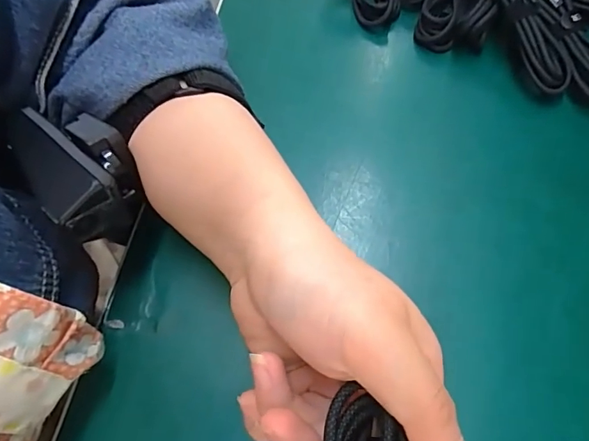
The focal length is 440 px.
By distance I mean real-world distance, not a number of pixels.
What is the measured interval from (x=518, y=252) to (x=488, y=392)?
8.4cm

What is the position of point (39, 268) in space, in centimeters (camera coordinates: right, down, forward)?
(-11.0, 2.2, 21.1)

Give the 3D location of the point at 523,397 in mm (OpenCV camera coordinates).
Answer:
(124, 96, 221)

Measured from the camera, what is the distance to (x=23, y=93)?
227 millimetres

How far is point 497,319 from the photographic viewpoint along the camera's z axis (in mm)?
240

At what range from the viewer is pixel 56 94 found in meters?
0.228

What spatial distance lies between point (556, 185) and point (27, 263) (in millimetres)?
290

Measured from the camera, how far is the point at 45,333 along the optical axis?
19.2cm

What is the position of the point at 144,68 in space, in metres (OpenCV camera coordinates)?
(-0.069, -0.071, 0.220)

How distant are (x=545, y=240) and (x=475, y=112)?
0.101 meters

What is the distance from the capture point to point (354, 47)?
34.3 cm

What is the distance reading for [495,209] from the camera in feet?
0.862

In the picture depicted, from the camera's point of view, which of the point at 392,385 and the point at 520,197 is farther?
the point at 520,197

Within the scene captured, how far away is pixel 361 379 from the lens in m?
0.136

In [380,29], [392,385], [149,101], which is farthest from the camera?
[380,29]

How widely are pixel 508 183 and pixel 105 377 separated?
0.847 ft

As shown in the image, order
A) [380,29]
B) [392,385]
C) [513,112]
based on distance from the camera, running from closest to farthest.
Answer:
1. [392,385]
2. [513,112]
3. [380,29]

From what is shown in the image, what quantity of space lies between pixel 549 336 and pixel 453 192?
104 mm

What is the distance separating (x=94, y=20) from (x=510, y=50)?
0.833 ft

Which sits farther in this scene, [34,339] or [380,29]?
[380,29]

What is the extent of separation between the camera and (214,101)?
222 millimetres

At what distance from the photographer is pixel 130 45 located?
0.222 meters

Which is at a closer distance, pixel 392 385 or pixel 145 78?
pixel 392 385
